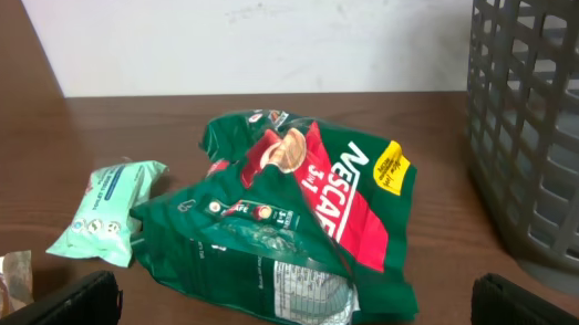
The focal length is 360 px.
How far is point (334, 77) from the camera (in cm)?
60.3
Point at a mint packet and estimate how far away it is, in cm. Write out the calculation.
Location: (95, 237)
Opposite edges: (87, 258), (125, 163)
Apparent size = sqrt((125 - 87)^2 + (258 - 163)^2) = 102 px
Real size: about 10.0 cm
Depth = focal length * real size / apparent size = 360 * 10.0 / 102 = 35.3 cm
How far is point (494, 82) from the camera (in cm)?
29.3
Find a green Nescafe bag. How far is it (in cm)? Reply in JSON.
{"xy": [275, 241], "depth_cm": 23.3}
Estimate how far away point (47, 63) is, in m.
0.64
